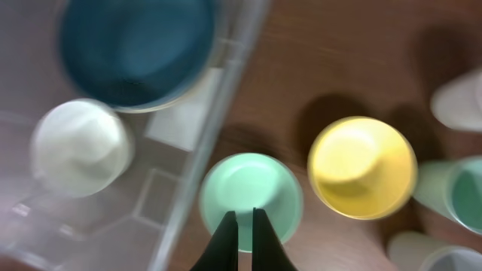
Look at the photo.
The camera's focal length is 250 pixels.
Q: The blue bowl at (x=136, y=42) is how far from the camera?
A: Around 13.2 in.
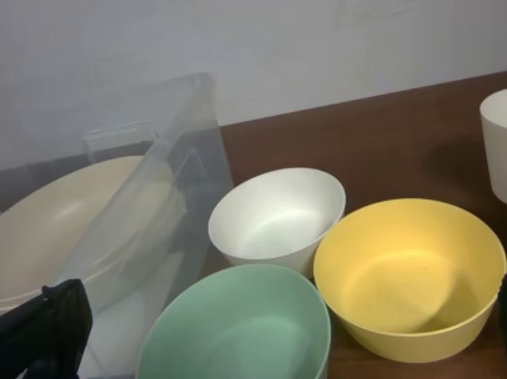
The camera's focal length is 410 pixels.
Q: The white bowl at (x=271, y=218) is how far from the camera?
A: Around 15.8 in.
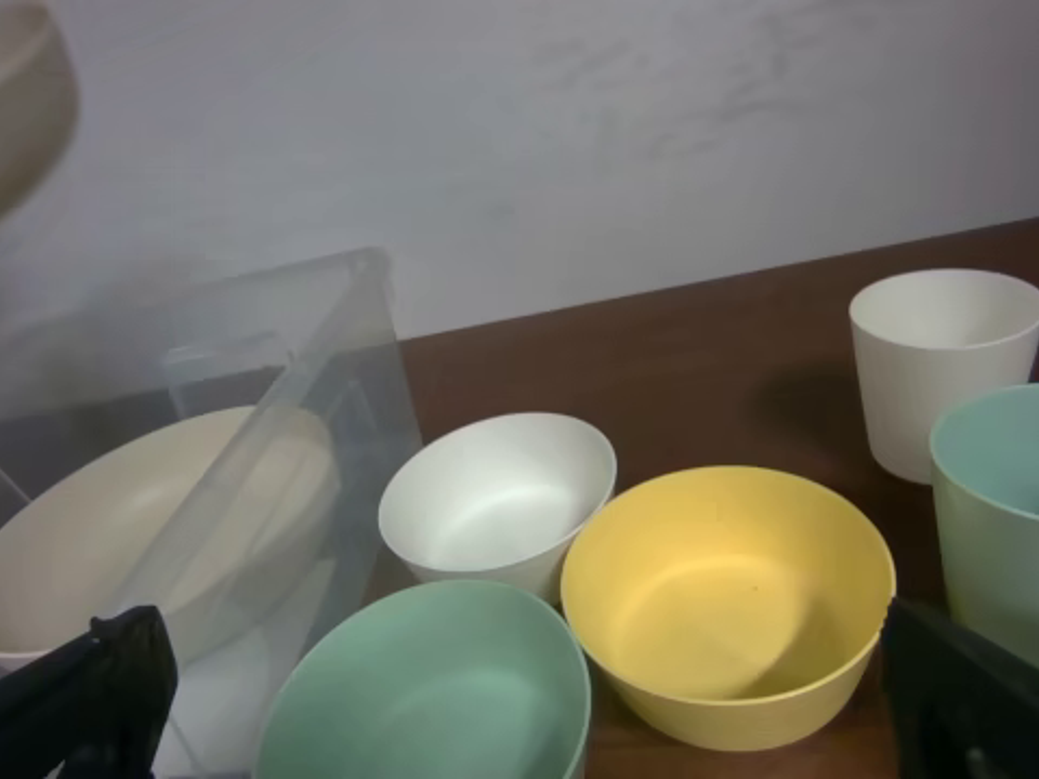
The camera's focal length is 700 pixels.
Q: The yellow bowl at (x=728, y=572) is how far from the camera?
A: Around 12.4 in.
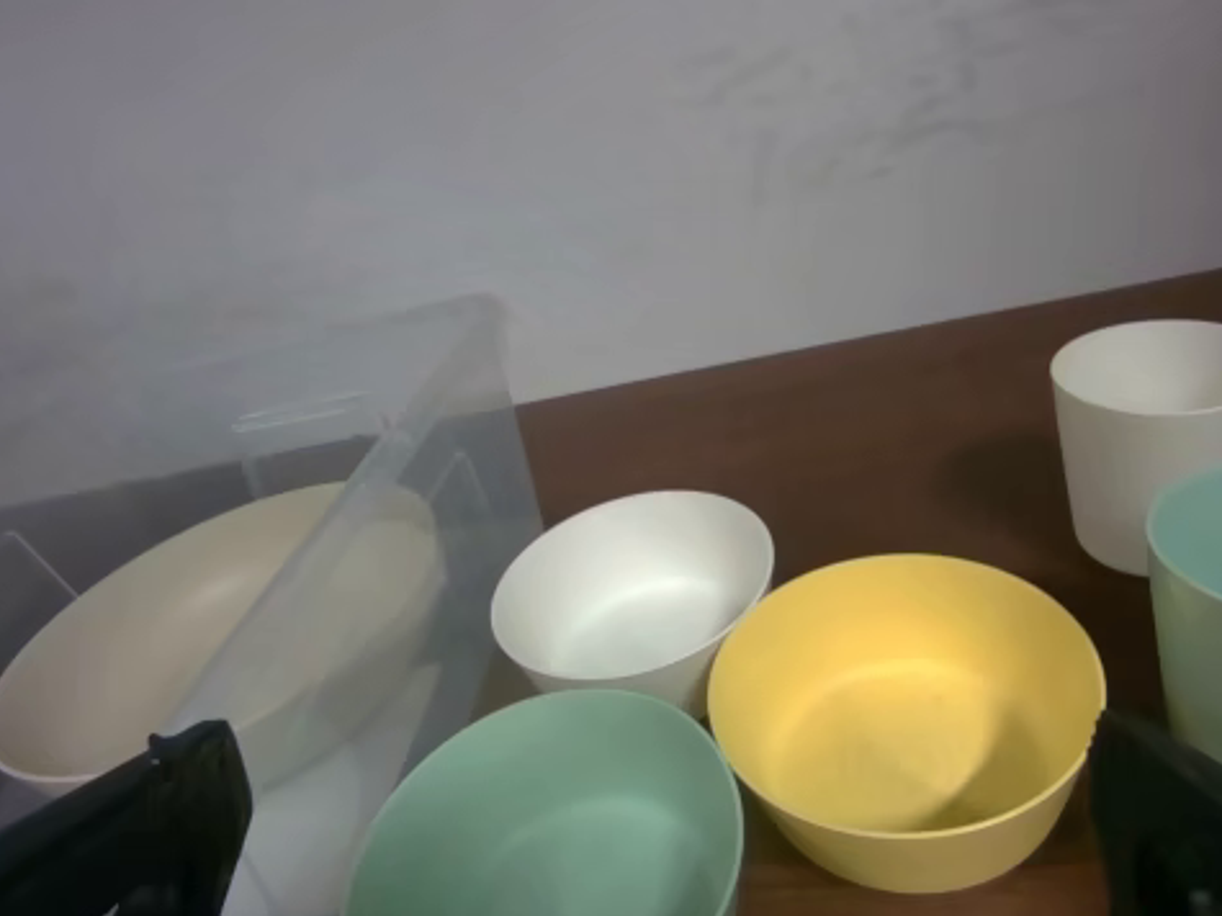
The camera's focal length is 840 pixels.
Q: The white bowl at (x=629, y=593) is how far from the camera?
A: Around 15.8 in.
